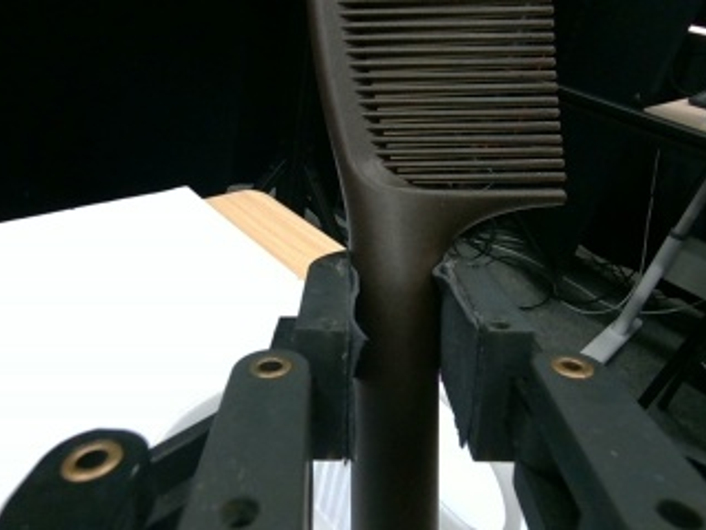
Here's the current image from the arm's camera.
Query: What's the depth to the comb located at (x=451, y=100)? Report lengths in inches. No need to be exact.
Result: I'd say 4 inches.
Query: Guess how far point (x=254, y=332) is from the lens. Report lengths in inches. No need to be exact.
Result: It's about 14 inches away.
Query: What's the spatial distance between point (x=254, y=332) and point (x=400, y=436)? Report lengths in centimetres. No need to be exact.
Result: 28 centimetres
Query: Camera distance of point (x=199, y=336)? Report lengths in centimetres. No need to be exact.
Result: It's about 35 centimetres away.
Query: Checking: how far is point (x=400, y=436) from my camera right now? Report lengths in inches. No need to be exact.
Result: Roughly 4 inches.
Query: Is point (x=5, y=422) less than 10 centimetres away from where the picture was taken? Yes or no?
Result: No
